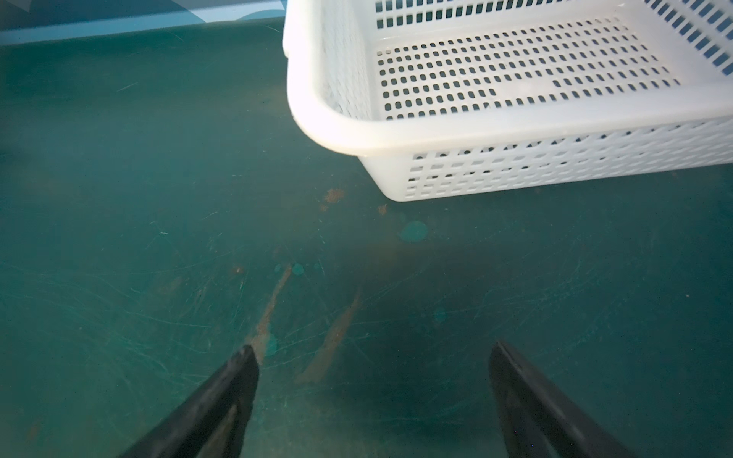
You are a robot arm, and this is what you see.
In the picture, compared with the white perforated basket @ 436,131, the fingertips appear lower.
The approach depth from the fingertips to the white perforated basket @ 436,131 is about 30 millimeters.
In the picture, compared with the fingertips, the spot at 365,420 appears lower.
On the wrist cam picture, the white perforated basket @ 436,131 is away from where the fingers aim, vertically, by 71 millimeters up.
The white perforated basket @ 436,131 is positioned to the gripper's right.
